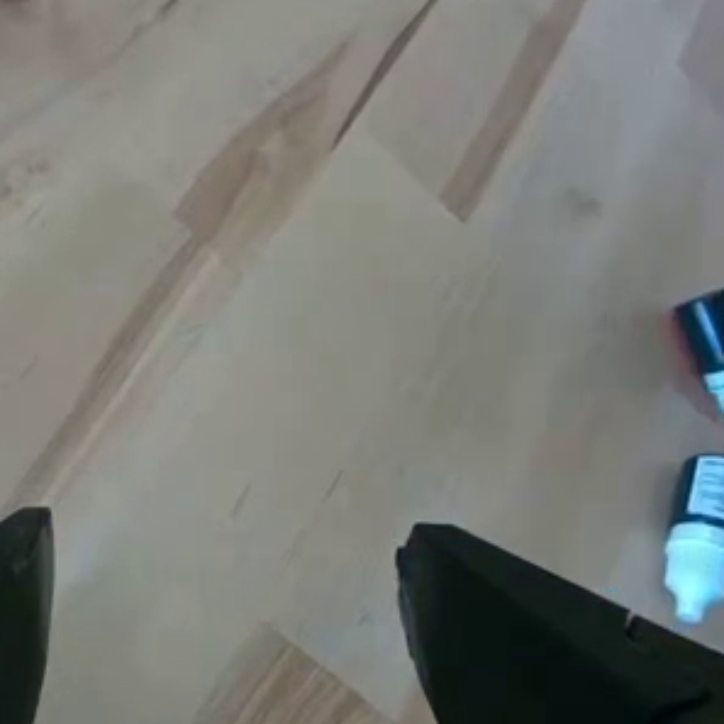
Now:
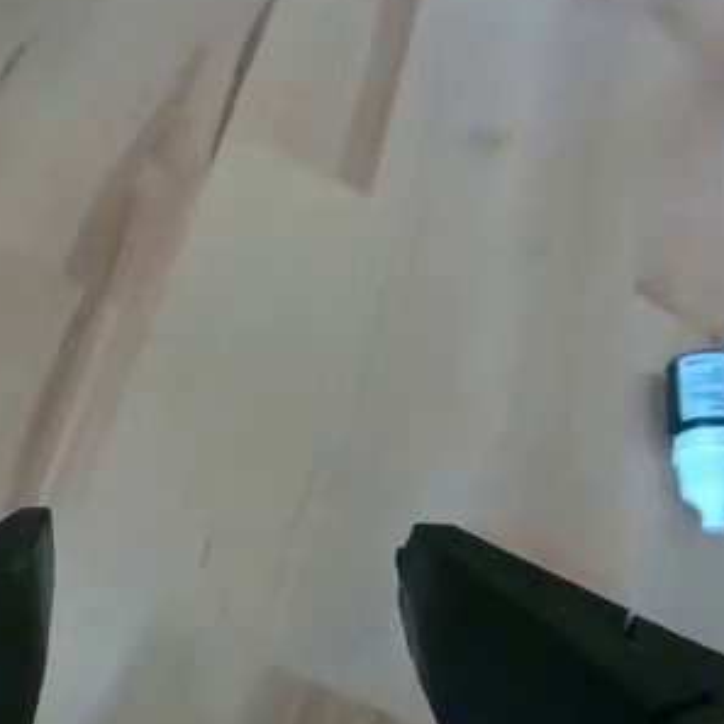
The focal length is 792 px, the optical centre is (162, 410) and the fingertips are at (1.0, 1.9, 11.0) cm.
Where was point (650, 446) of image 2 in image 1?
[649, 530]
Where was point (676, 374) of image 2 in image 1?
[693, 470]
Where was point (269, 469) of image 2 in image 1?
[309, 449]
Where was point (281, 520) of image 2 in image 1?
[308, 498]
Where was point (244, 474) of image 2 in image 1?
[286, 448]
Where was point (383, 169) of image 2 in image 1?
[484, 204]
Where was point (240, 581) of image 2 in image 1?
[259, 542]
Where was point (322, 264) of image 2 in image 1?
[407, 277]
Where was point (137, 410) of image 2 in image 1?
[208, 362]
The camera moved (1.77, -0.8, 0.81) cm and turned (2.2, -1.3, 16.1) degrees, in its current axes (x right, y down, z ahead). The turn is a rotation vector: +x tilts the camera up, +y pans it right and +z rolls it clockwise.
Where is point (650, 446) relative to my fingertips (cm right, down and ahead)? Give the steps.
In image 1: (649, 530)
Lens distortion: small
With the camera's turn undone = (649, 530) rotated by (-2.2, 1.3, -16.1) degrees = (694, 418)
Shift in x = 694 − 650 = 44 px
Pixels from centre = 694 − 162 = 532 px
Depth = (focal length × move right − pixels from centre × move ahead) ÷ shift = (792 × 1.77 − 532 × 0.81) ÷ 44 = (1401.84 − 430.92) ÷ 44 = 970.92 ÷ 44 = 22.1 cm
Right of the camera = (x − centre x) × depth ÷ focal length = (650 − 162) × 22.1 ÷ 792 = 13.6 cm
Down from the camera = (y − centre y) × depth ÷ focal length = (446 − 410) × 22.1 ÷ 792 = 1.0 cm
Offset = (right, down, depth) − fingertips = (13.6, 1.0, 22.1) − (1.0, 1.9, 11.0) = (12.6, -0.9, 11.1) cm
Between the fingers? no
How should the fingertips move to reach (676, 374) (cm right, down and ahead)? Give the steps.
In image 1: (693, 470)
Lens distortion: small
With the camera's turn undone = (693, 470) rotated by (-2.2, 1.3, -16.1) degrees = (719, 347)
Shift in x = 719 − 676 = 43 px
Pixels from centre = 719 − 162 = 557 px
Depth = (focal length × move right − pixels from centre × move ahead) ÷ shift = (792 × 1.77 − 557 × 0.81) ÷ 43 = (1401.84 − 451.17) ÷ 43 = 950.67 ÷ 43 = 22.1 cm
Right of the camera ≈ 14.5 cm
Down from the camera ≈ -1.0 cm
Offset = (right, down, depth) − fingertips = (14.5, -1.0, 22.1) − (1.0, 1.9, 11.0) = (13.5, -2.9, 11.1) cm
Between the fingers? no
